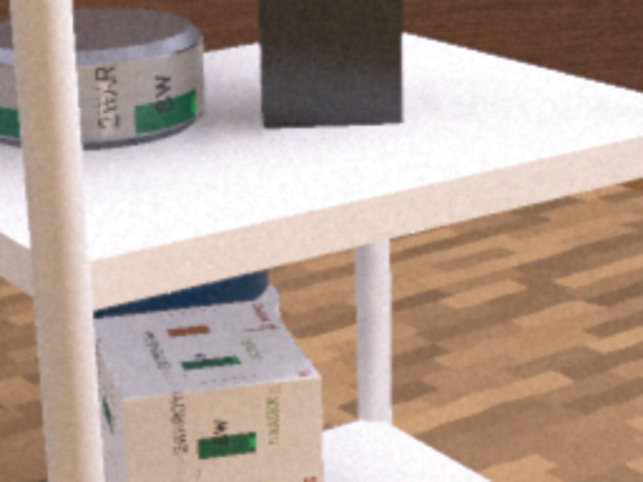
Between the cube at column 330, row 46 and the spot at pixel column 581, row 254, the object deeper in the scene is the spot at pixel column 581, row 254.
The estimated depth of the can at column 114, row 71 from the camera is 588 mm.
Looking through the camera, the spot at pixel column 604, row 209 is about 1205 mm away.
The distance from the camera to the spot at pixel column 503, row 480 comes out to 816 mm.
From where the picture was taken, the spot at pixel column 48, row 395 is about 489 mm away.
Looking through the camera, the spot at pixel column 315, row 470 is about 574 mm away.
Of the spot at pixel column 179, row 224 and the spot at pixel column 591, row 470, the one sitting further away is the spot at pixel column 591, row 470.
